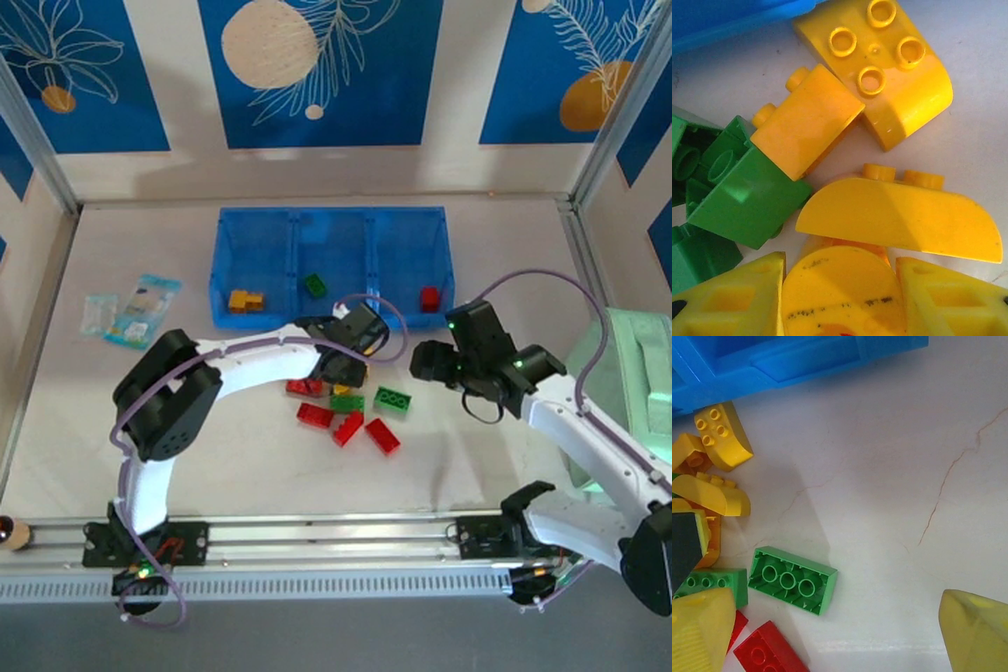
**Question:** How far does the arm still need to advance before the fingertips are even with the long green brick seen at (794, 582)? (Unit: centimetres)
**Answer:** 8.7 centimeters along the approach axis.

**Question:** With respect to the gripper, is the long green brick seen at (794, 582) located on the left or on the right?
**Answer:** I'd say left.

